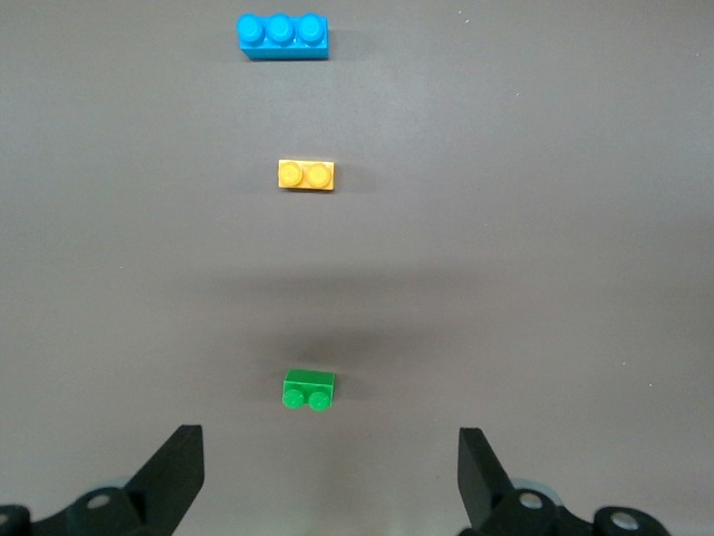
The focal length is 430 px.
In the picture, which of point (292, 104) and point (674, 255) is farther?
point (674, 255)

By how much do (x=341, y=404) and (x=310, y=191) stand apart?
290 mm

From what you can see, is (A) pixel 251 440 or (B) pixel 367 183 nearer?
(B) pixel 367 183

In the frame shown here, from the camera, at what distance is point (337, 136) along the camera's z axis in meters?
0.519

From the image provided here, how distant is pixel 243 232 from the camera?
54.1cm

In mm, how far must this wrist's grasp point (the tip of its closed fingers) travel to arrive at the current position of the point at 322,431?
467

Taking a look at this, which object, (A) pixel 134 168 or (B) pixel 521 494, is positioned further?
(A) pixel 134 168

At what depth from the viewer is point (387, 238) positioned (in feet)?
1.791

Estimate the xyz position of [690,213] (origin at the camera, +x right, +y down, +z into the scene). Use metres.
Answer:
(0.419, -0.075, 0.545)

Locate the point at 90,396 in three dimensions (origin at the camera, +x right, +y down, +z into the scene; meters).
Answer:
(-0.368, 0.169, 0.585)

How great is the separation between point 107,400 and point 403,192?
48.6cm

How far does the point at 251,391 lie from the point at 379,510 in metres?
0.262

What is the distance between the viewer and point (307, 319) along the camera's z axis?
0.567 metres

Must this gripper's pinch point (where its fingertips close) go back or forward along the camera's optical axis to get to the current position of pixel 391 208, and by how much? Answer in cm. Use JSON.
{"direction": "forward", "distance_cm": 37.4}

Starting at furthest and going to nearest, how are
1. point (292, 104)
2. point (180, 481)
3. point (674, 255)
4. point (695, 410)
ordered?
point (695, 410) → point (674, 255) → point (292, 104) → point (180, 481)

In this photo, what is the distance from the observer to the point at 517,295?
56.4 cm

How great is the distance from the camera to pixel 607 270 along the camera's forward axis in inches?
22.00

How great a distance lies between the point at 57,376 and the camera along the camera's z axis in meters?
0.577

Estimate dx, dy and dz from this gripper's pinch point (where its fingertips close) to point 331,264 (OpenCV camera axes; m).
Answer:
(-0.026, -0.073, 0.388)

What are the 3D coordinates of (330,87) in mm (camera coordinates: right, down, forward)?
(-35, -218, 507)

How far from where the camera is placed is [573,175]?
53.3 centimetres

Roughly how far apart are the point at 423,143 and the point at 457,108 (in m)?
0.057

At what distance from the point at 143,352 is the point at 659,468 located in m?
0.747

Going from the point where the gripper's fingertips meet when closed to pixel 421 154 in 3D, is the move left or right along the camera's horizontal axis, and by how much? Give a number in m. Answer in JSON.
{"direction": "right", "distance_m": 0.084}

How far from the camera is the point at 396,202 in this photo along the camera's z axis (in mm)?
537

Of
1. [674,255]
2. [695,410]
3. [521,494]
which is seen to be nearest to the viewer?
[521,494]

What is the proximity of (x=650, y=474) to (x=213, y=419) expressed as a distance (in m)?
0.633
